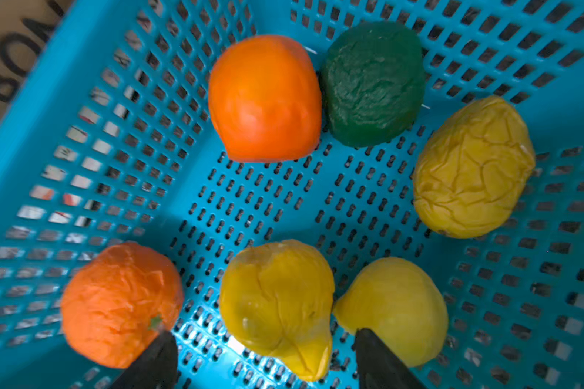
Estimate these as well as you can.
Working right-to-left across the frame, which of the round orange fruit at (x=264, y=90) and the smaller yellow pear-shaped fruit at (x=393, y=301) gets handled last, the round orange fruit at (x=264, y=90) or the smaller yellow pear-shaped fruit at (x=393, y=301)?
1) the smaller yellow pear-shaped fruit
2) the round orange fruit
2
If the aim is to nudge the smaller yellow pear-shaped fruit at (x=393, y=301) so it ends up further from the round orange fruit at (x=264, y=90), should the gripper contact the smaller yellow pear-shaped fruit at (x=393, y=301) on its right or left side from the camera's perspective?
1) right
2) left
2
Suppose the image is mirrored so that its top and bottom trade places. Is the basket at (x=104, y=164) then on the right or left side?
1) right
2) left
2
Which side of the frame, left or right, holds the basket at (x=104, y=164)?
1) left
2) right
1
